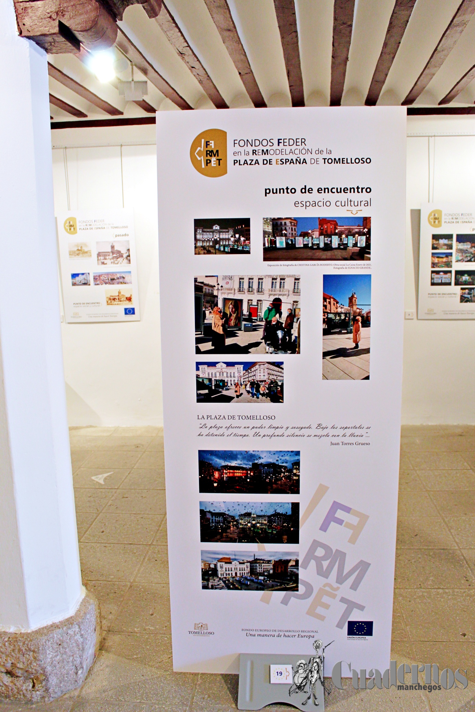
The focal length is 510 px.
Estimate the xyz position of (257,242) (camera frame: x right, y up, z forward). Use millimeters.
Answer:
(77, 430, 1911)

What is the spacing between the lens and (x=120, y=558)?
3.35 meters

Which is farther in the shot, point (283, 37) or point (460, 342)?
point (460, 342)

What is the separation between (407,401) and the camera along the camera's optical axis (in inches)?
227

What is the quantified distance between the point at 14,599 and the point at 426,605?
83.7 inches

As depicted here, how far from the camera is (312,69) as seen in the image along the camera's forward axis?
4.35 m

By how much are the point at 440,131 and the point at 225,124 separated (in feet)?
14.0

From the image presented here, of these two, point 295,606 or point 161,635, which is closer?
point 295,606

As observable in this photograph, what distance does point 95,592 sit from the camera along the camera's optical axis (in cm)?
298

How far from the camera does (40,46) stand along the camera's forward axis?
78.1 inches

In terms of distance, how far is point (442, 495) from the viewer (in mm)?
4094

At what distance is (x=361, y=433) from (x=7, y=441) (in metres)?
1.44

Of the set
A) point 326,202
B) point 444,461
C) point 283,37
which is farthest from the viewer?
point 444,461

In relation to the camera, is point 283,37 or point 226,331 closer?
point 226,331

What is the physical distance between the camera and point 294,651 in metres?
2.18

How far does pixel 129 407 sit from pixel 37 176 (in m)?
4.24

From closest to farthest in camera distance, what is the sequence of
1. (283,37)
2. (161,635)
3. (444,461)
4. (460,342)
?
(161,635) < (283,37) < (444,461) < (460,342)

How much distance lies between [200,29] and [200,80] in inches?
30.0

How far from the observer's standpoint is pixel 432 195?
17.7 feet

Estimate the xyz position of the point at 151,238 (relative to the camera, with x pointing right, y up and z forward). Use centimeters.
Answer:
(-96, 132, 565)

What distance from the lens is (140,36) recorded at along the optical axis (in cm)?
369

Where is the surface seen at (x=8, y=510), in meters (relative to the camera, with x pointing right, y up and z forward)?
(-0.95, -0.64, 2.10)

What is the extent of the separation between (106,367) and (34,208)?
4.08 m
